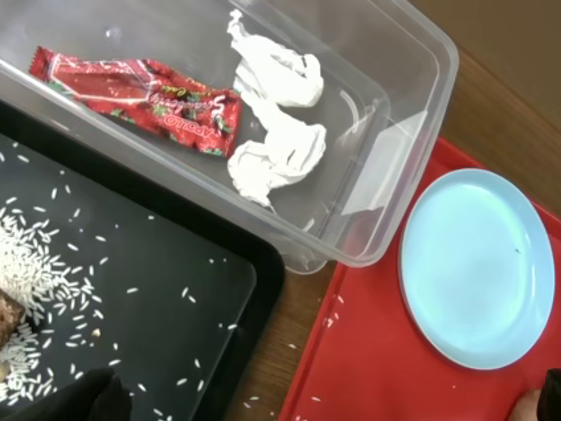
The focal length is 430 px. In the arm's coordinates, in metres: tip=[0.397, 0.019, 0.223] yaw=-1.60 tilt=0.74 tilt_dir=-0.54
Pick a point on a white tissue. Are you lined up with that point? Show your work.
White tissue: pixel (278, 72)
Where the gripper would land if lowered straight down: (197, 338)
Offset right in the picture ≈ 0.041 m
Offset up in the picture ≈ 0.195 m
Picture right, in the arm's axes = (cos(yaw), sin(yaw)) = (cos(-1.60), sin(-1.60)) = (-0.029, -1.000)
Picture up, in the arm's axes = (-sin(yaw), cos(yaw)) = (1.000, -0.029)
Move = offset right × picture right + offset up × picture up = 0.041 × (-0.029, -1.000) + 0.195 × (1.000, -0.029) = (0.194, -0.047) m
Goal = tip + move = (0.397, 0.019) + (0.194, -0.047) = (0.591, -0.028) m
Distance to move = √(0.194² + (-0.047)²) = 0.200 m
Lined up (within 0.02 m)? 0.200 ≥ 0.02, so no
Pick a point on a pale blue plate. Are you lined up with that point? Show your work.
Pale blue plate: pixel (475, 246)
Where the gripper would land if lowered straight down: (197, 338)
Offset right in the picture ≈ 0.255 m
Offset up in the picture ≈ 0.084 m
Picture right, in the arm's axes = (cos(yaw), sin(yaw)) = (cos(-1.60), sin(-1.60)) = (-0.029, -1.000)
Picture up, in the arm's axes = (-sin(yaw), cos(yaw)) = (1.000, -0.029)
Move = offset right × picture right + offset up × picture up = 0.255 × (-0.029, -1.000) + 0.084 × (1.000, -0.029) = (0.077, -0.257) m
Goal = tip + move = (0.397, 0.019) + (0.077, -0.257) = (0.474, -0.238) m
Distance to move = √(0.077² + (-0.257)²) = 0.268 m
Lined up (within 0.02 m)? 0.268 ≥ 0.02, so no
